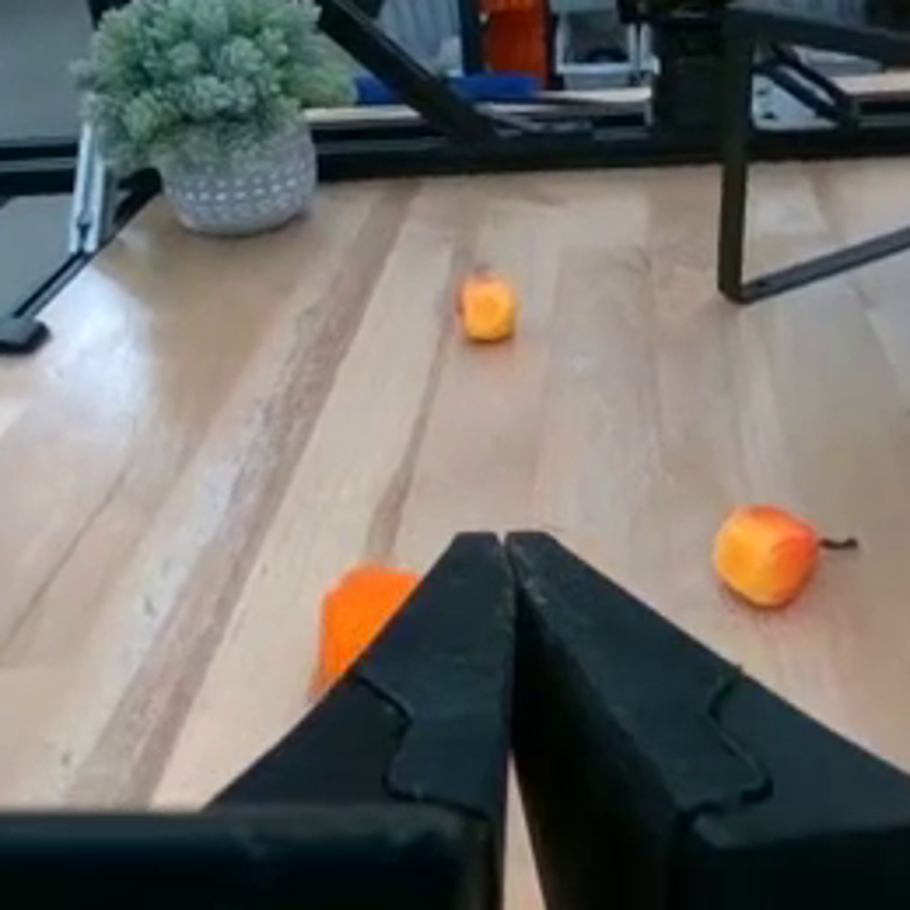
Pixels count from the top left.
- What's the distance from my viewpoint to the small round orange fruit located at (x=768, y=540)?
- 0.340 m, roughly.
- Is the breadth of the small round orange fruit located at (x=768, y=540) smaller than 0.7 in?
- No.
